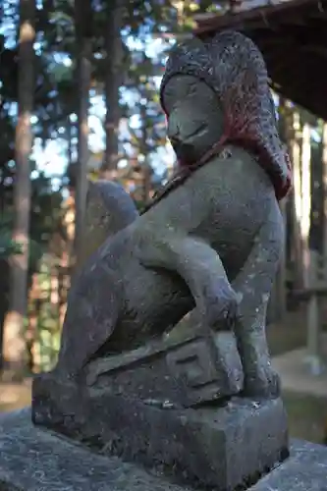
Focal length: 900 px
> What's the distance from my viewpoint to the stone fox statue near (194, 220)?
1397 mm
